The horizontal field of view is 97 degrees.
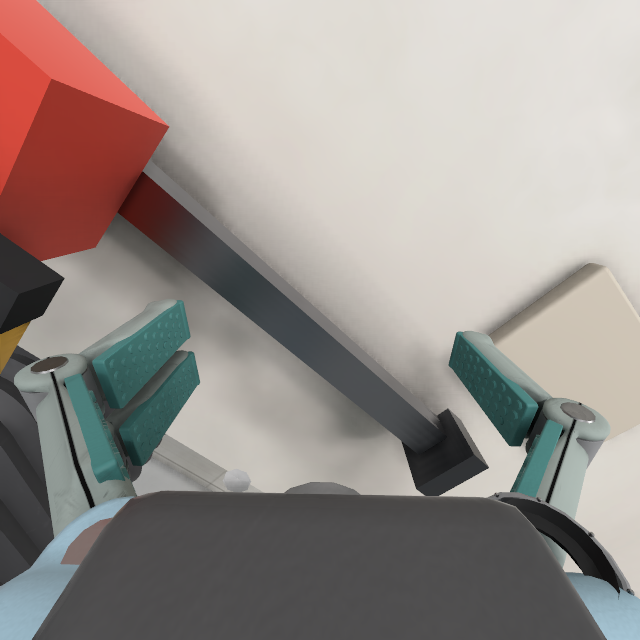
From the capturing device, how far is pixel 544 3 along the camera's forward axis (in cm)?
13.0

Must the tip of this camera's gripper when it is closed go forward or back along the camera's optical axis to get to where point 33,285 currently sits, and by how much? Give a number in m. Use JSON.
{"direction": "back", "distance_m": 0.056}

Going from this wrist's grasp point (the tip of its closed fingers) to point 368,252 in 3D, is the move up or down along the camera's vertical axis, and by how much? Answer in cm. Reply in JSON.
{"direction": "up", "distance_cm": 5.4}

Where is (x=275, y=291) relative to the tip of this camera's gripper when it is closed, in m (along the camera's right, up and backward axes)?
(-0.024, 0.027, -0.017)

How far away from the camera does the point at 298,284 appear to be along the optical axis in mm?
188

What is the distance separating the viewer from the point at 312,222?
0.562 ft

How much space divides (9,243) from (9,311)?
21 millimetres

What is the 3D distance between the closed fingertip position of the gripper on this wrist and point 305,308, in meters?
0.04

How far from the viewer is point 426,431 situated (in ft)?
0.62

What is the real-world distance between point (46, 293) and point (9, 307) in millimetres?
10

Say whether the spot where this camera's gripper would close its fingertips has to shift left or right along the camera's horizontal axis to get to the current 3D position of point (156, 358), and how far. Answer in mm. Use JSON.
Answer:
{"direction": "left", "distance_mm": 61}

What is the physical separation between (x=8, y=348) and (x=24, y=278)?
46 millimetres

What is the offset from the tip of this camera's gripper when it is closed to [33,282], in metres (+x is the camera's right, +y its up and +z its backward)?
(-0.079, 0.022, 0.056)

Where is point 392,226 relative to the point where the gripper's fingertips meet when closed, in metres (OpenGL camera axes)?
(0.043, 0.069, -0.039)

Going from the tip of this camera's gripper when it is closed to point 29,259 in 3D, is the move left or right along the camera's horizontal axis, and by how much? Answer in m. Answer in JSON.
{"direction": "left", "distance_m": 0.084}

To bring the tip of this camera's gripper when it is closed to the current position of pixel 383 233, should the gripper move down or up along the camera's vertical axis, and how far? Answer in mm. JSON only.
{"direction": "up", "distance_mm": 65}

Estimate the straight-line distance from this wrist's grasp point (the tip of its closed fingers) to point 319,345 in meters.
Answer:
0.03

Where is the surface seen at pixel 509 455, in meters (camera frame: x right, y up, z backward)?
(0.168, -0.120, -0.251)

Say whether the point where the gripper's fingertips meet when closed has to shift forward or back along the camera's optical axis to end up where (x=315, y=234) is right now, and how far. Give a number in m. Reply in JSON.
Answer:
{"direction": "forward", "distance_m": 0.042}

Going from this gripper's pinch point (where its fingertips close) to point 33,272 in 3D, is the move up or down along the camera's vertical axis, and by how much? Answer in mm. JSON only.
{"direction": "up", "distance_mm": 25}
